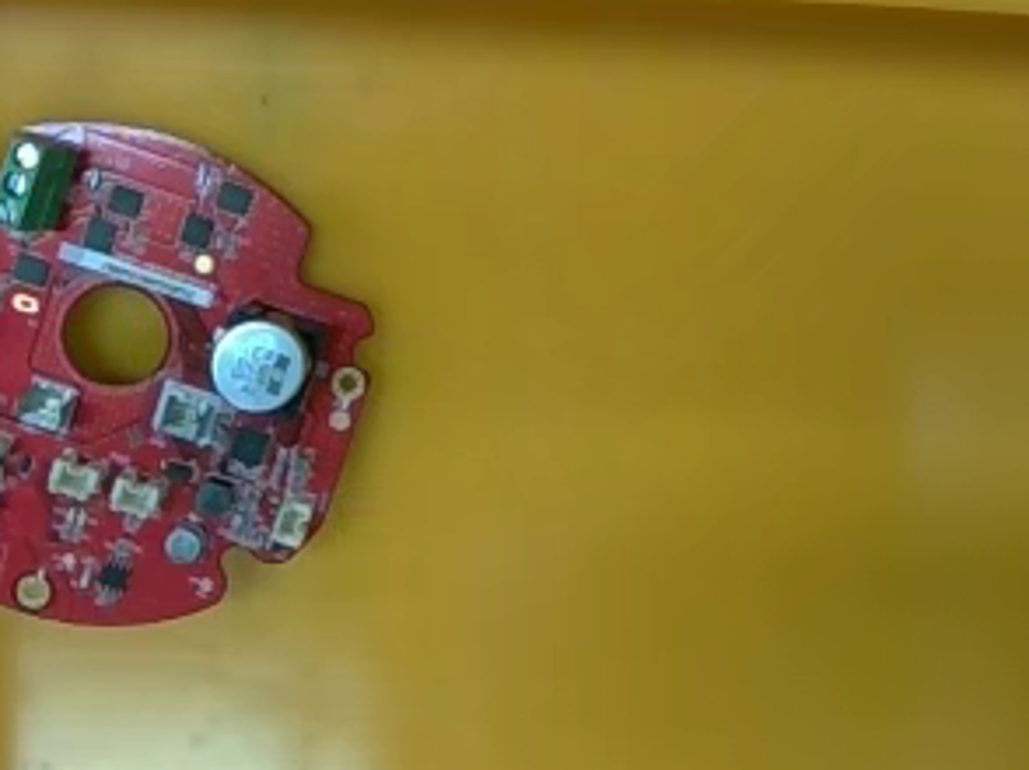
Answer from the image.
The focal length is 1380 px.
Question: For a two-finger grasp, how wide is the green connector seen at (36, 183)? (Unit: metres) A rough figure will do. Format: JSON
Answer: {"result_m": 0.01}

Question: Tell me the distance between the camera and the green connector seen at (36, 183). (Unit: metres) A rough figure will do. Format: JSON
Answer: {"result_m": 0.24}

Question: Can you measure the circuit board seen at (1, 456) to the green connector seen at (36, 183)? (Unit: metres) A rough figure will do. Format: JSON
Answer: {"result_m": 0.05}

